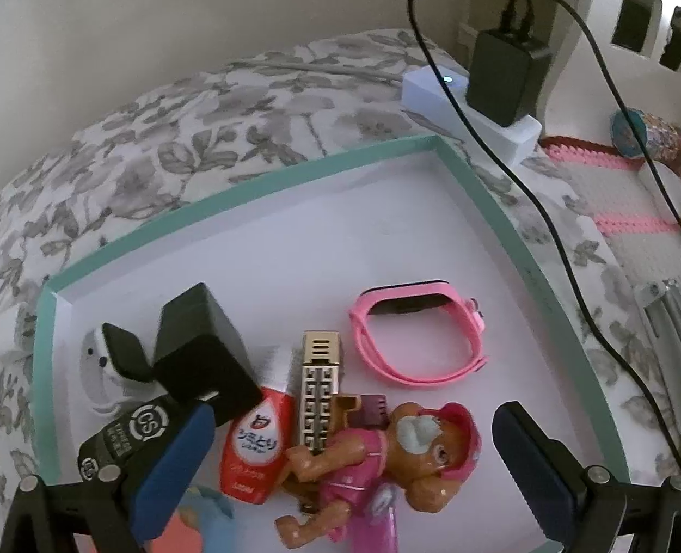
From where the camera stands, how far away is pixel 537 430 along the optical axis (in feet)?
0.248

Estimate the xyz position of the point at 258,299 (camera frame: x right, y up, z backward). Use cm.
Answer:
(-4.4, -1.2, -17.7)

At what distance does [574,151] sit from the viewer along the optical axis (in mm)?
238

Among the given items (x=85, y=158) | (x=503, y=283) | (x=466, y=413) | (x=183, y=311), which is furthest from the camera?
(x=85, y=158)

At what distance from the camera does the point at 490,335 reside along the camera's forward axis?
157mm

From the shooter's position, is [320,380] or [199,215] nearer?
[320,380]

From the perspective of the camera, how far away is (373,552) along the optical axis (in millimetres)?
105

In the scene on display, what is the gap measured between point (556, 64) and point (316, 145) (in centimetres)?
20.9

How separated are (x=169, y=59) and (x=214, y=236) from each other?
353 mm

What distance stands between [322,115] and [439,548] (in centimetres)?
30.3

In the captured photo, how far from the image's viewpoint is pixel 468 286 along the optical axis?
0.564 feet

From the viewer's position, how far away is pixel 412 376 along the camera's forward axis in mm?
151

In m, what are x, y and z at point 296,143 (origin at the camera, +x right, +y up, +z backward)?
(-0.034, 0.103, -0.243)

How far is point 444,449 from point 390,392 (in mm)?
48

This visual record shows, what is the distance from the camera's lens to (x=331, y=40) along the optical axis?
0.352 meters

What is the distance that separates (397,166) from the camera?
0.204 m

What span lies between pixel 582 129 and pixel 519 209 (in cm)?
16.0

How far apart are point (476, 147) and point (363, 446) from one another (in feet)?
0.724

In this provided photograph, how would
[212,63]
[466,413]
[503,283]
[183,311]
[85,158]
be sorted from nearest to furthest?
[466,413], [183,311], [503,283], [85,158], [212,63]

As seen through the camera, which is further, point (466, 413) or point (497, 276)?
point (497, 276)

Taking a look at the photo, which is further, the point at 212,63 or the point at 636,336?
the point at 212,63

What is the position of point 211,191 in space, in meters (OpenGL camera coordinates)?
(-0.094, 0.064, -0.228)

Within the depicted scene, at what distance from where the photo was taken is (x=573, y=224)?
19.1 cm
